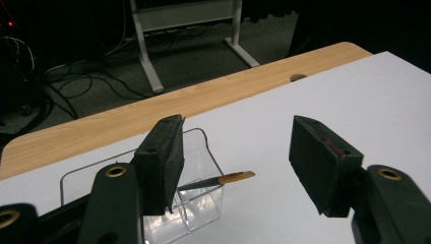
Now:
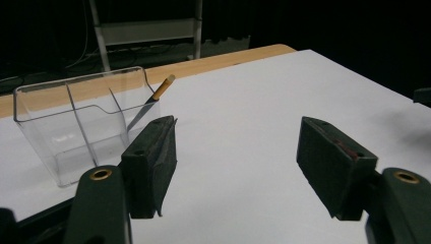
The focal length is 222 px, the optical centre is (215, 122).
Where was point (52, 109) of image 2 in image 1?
hidden
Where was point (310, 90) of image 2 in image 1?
[395, 119]
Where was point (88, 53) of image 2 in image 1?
[127, 38]
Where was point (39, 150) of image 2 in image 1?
out of view
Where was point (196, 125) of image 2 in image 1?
[258, 176]
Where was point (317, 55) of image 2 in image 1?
[399, 60]
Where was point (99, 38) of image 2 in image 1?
[137, 25]
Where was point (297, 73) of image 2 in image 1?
[375, 91]
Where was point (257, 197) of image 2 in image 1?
out of view
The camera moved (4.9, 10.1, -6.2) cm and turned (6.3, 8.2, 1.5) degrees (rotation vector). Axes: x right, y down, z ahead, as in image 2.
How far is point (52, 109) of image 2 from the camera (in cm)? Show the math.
Same point in image 1: hidden, so can't triangulate
Depth by eye ~ 24.6 cm
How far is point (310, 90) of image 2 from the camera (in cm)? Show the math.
Same point in image 1: (395, 119)
Lens distortion: small
Without the rotation = (395, 119) rotated by (-6.3, -8.2, -1.5) degrees = (348, 139)
Parallax in y = 139 - 90 = 49 px
Pixels from centre = 139 - 122 = 17 px
Depth = (focal length * move down - pixels from centre * move ahead) / parallax = (222 * 10.1 - 17 * (-6.2)) / 49 = (2242.2 - (-105.4)) / 49 = 2347.6 / 49 = 47.9 cm
